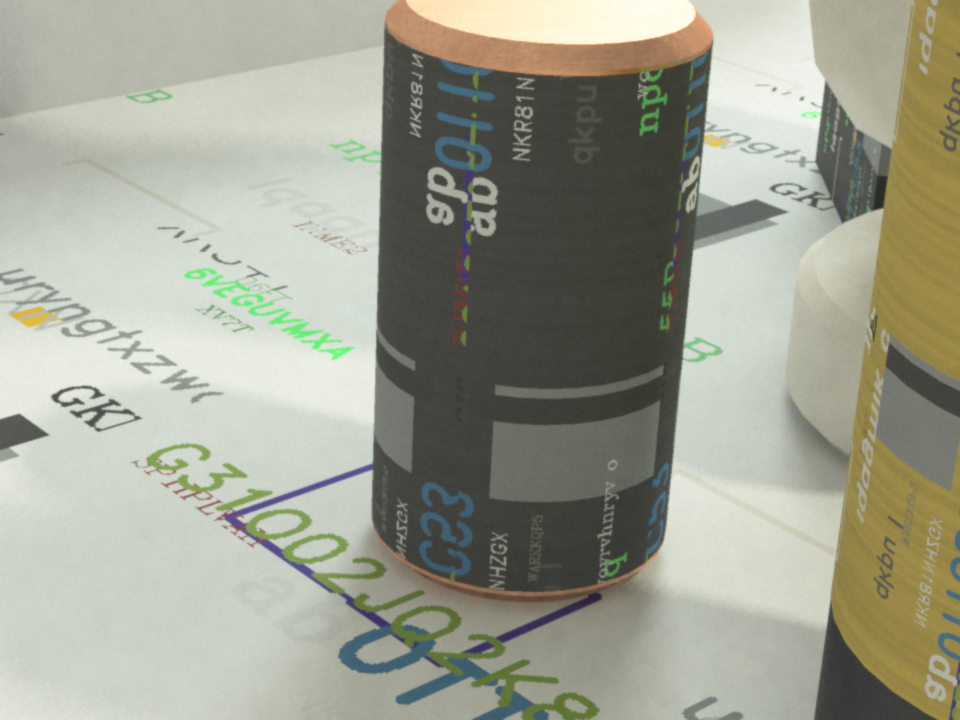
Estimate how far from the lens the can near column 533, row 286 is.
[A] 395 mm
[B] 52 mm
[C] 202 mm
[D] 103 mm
[A] 395 mm

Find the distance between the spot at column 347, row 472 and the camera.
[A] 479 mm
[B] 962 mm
[A] 479 mm

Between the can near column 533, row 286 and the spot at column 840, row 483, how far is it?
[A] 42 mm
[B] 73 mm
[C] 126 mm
[C] 126 mm

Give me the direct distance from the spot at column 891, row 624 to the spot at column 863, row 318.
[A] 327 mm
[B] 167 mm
[B] 167 mm

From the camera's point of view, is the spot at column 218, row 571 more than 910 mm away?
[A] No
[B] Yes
[A] No

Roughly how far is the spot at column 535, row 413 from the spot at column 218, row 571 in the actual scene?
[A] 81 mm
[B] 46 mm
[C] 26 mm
[A] 81 mm

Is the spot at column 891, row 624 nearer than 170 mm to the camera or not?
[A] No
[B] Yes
[A] No

